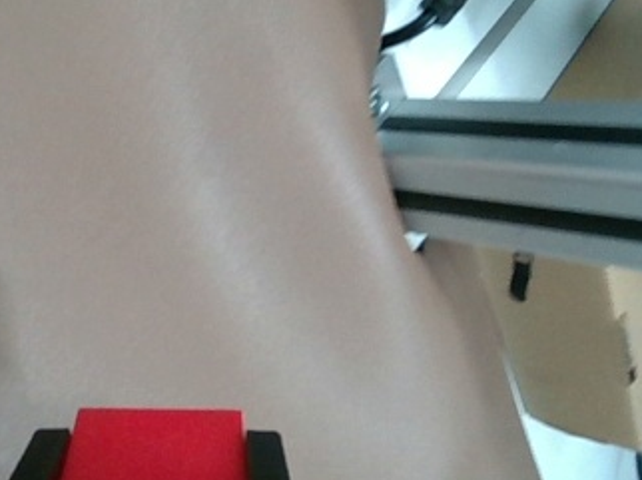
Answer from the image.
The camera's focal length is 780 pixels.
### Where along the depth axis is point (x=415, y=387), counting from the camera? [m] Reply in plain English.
The range from the camera to point (x=415, y=387) is 0.352m.

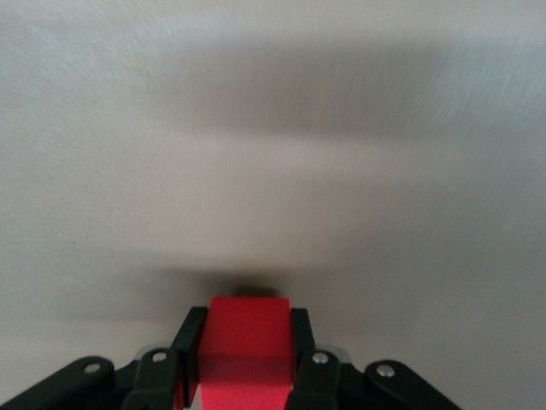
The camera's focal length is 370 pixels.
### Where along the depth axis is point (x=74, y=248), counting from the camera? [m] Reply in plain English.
The range from the camera to point (x=74, y=248) is 0.150m.

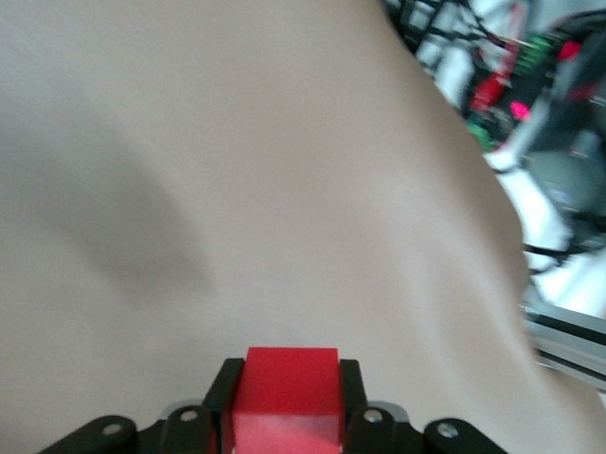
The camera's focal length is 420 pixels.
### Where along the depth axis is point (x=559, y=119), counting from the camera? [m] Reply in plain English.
The range from the camera to point (x=559, y=119) is 0.347m.

